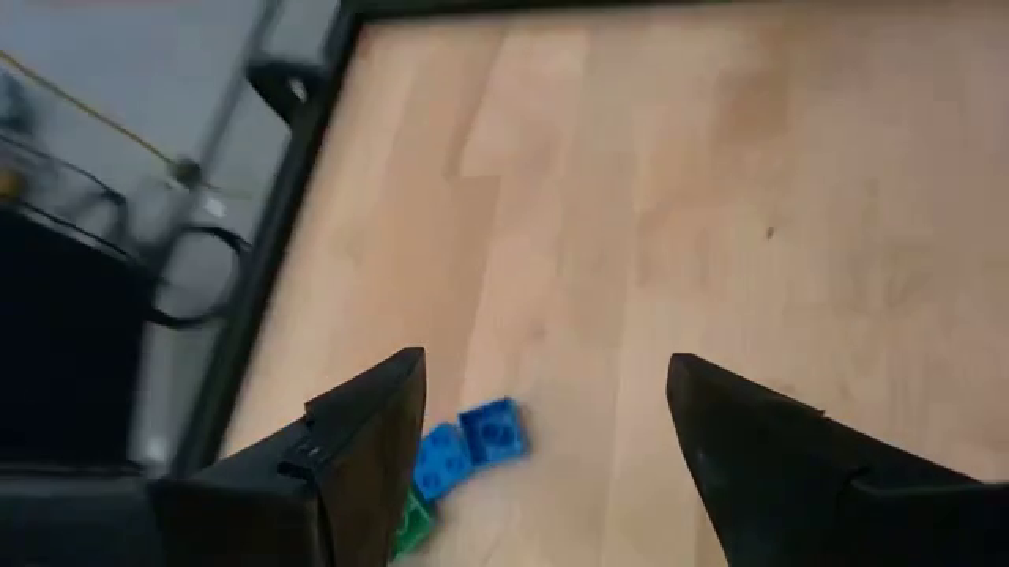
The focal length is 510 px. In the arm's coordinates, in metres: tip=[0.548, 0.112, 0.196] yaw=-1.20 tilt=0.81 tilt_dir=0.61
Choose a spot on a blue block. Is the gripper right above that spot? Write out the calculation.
Blue block: at (492, 426)
Spot straight below the gripper: (614, 464)
Offset right in the picture: about -0.064 m
Offset up in the picture: about 0.021 m
Picture right, in the arm's axes = (cos(yaw), sin(yaw)) = (cos(-1.20), sin(-1.20)) = (0.362, -0.932)
Picture up, in the arm's axes = (-sin(yaw), cos(yaw)) = (0.932, 0.362)
Move = offset right * picture right + offset up * picture up = -0.064 * (0.362, -0.932) + 0.021 * (0.932, 0.362) = (-0.004, 0.067) m
Goal = tip + move = (0.548, 0.112) + (-0.004, 0.067) = (0.544, 0.179) m
Distance to move = sqrt((-0.004)^2 + 0.067^2) = 0.067 m
Lined up (within 0.02 m)? 0.067 >= 0.02, so no
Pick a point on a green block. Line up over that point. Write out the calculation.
Green block: at (415, 528)
Spot straight below the gripper: (614, 464)
Offset right in the picture: about -0.107 m
Offset up in the picture: about -0.032 m
Picture right, in the arm's axes = (cos(yaw), sin(yaw)) = (cos(-1.20), sin(-1.20)) = (0.362, -0.932)
Picture up, in the arm's axes = (-sin(yaw), cos(yaw)) = (0.932, 0.362)
Move = offset right * picture right + offset up * picture up = -0.107 * (0.362, -0.932) + (-0.032) * (0.932, 0.362) = (-0.069, 0.088) m
Goal = tip + move = (0.548, 0.112) + (-0.069, 0.088) = (0.479, 0.200) m
Distance to move = sqrt((-0.069)^2 + 0.088^2) = 0.112 m
Lined up before the move (within 0.02 m)? 0.112 >= 0.02, so no
